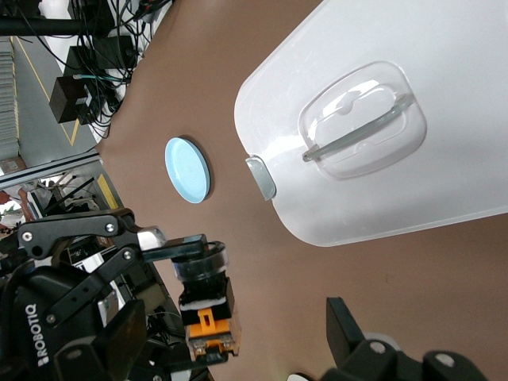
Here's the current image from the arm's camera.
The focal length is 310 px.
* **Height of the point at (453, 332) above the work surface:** 0.0 cm.
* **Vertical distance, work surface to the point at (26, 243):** 42.2 cm.
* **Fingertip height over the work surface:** 36.1 cm.
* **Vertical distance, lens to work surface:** 43.9 cm.
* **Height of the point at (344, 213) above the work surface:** 14.2 cm.
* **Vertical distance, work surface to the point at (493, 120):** 14.9 cm.
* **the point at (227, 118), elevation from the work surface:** 0.0 cm.
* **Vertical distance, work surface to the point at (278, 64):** 14.8 cm.
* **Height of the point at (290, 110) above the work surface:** 14.6 cm.
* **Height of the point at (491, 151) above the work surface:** 14.8 cm.
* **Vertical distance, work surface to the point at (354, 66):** 14.7 cm.
